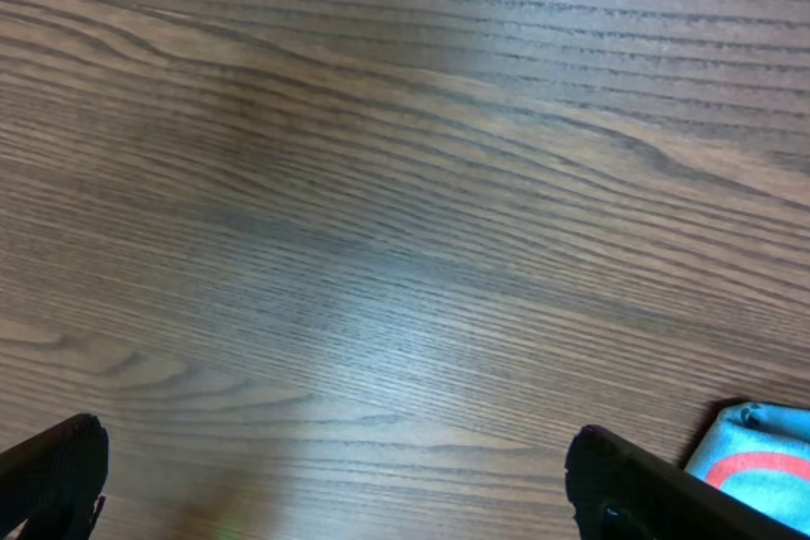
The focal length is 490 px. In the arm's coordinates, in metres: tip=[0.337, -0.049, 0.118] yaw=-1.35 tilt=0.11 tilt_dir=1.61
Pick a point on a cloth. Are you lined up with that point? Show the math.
Cloth: pixel (753, 458)
Where the gripper would land: (371, 226)
Error right in the image ~ 0.185 m
Error up in the image ~ -0.106 m
Image right, in the arm's axes = (cos(yaw), sin(yaw)) = (cos(-1.35), sin(-1.35)) = (0.219, -0.976)
Image up, in the arm's axes = (-sin(yaw), cos(yaw)) = (0.976, 0.219)
Move = error right * image right + error up * image up = 0.185 * (0.219, -0.976) + (-0.106) * (0.976, 0.219) = (-0.063, -0.204) m
Target = tip + move = (0.337, -0.049) + (-0.063, -0.204) = (0.274, -0.253) m
Distance to move = sqrt((-0.063)**2 + (-0.204)**2) = 0.214 m
Lined up (within 0.02 m)? 0.214 >= 0.02, so no
